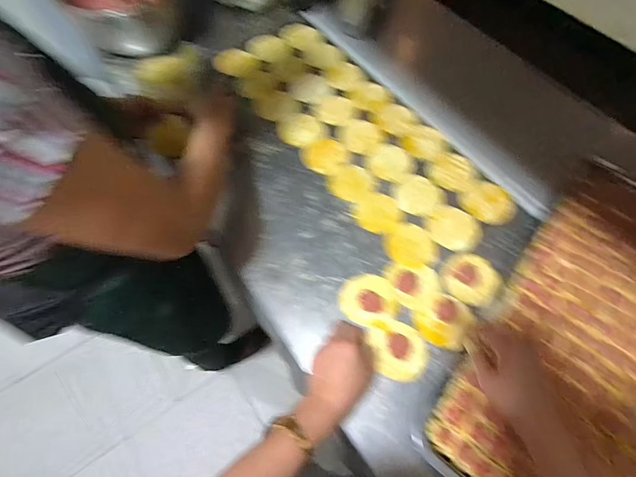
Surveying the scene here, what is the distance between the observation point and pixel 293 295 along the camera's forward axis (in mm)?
536

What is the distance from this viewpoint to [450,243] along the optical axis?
1.899ft

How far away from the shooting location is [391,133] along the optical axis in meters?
0.689

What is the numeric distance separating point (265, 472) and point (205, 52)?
0.823 m

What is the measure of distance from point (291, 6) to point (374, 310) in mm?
795

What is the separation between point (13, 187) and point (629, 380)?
2.328 ft

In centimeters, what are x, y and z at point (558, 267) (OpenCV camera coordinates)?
(37.3, 4.4, 52.6)

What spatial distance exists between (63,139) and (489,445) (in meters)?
0.545

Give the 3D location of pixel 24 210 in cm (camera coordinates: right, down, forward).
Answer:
(-22.3, -2.1, 25.9)

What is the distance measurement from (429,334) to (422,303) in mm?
48

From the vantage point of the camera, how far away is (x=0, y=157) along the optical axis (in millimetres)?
227

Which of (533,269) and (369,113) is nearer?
(533,269)

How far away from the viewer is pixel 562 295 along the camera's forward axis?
50.8cm

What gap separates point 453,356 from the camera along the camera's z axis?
491 mm

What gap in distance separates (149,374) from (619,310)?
135.5 centimetres

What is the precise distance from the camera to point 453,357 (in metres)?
0.491

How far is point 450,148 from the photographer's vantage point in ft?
2.217

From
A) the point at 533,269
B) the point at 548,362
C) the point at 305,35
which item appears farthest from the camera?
the point at 305,35

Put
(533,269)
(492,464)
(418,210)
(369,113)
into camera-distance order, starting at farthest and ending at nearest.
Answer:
1. (369,113)
2. (418,210)
3. (533,269)
4. (492,464)

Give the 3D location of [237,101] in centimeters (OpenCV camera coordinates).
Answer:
(-17.0, -28.9, 71.7)

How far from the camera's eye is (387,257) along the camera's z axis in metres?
0.576

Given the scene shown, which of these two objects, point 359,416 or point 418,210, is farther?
point 418,210

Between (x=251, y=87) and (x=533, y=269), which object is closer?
(x=533, y=269)
